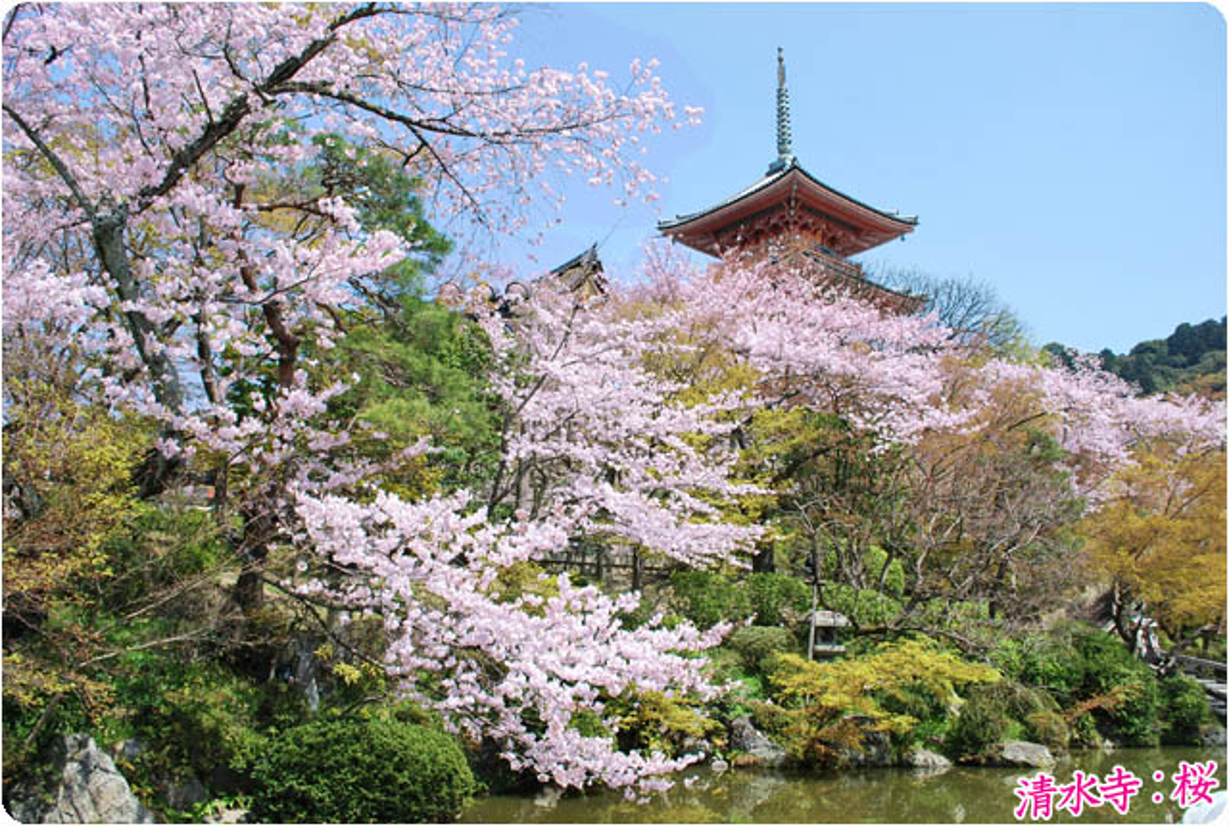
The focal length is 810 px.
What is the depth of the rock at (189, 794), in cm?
532.4
